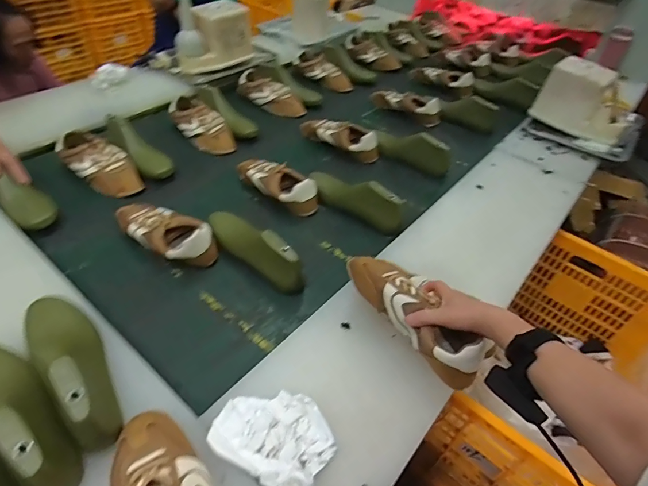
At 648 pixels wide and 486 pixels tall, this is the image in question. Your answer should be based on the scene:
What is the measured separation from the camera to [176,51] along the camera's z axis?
51.55 inches

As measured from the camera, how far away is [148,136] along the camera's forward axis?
1.131 meters

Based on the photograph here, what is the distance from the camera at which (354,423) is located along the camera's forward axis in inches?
22.64

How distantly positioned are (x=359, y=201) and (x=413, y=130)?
1.783 ft

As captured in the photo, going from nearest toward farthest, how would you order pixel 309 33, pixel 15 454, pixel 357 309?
pixel 15 454, pixel 357 309, pixel 309 33

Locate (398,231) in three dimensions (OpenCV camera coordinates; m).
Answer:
(0.165, -0.026, 0.896)

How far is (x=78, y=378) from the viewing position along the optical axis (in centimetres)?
48.4

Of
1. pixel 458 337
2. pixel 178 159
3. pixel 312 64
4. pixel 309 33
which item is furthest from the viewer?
pixel 309 33

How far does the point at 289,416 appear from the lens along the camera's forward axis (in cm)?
53.9

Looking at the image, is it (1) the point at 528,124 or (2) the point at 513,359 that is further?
(1) the point at 528,124

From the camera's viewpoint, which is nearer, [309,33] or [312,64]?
[312,64]

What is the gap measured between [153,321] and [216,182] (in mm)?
428

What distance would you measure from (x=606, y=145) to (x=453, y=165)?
1.649 ft

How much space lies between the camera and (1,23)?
1.221m

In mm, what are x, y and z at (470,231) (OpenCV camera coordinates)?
(346, -28, 963)

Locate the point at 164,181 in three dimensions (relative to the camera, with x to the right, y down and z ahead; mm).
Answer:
(-387, -148, 984)

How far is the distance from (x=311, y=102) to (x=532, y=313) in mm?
946

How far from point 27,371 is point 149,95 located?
2.977ft

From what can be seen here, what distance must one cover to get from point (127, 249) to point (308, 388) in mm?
456

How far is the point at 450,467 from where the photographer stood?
0.869 metres

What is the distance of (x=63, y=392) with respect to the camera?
47.1 cm

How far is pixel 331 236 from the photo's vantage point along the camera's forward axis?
0.926m

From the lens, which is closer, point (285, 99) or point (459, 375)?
point (459, 375)
